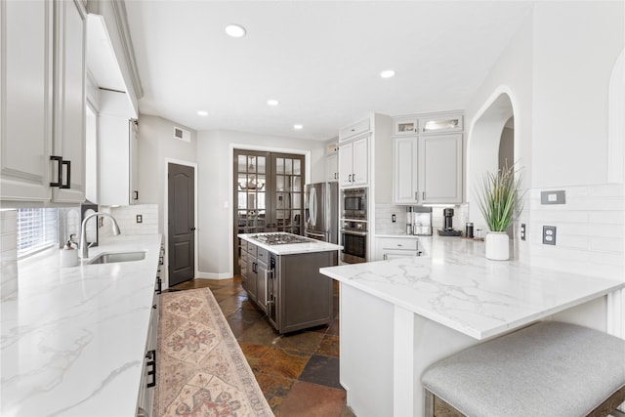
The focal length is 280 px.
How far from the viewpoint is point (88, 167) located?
8.96ft

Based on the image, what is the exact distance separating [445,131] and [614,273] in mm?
2842

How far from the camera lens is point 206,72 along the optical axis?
8.99 ft

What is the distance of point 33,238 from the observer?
204 centimetres

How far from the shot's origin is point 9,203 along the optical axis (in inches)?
30.9

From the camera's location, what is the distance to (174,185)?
171 inches

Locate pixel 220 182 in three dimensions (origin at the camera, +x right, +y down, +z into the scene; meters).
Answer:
(-1.55, -0.44, 4.74)

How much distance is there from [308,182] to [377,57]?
126 inches

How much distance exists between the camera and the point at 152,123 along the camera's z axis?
403cm

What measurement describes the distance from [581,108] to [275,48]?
2.07 m

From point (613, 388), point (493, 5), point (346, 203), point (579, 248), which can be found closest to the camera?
point (613, 388)

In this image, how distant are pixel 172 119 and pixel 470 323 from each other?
14.7 ft

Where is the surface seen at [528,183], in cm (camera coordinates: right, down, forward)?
(140, -16, 182)

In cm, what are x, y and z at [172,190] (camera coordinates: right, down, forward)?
(-215, -27, 431)

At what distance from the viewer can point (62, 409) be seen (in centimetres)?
56

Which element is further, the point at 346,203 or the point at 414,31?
the point at 346,203

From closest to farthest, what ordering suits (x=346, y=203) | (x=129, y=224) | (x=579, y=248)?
1. (x=579, y=248)
2. (x=129, y=224)
3. (x=346, y=203)

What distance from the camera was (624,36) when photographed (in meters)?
1.31

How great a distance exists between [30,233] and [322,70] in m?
2.67

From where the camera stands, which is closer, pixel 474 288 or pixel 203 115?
pixel 474 288

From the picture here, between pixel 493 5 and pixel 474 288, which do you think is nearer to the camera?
pixel 474 288

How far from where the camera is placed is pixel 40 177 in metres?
0.90

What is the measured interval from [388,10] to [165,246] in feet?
13.1
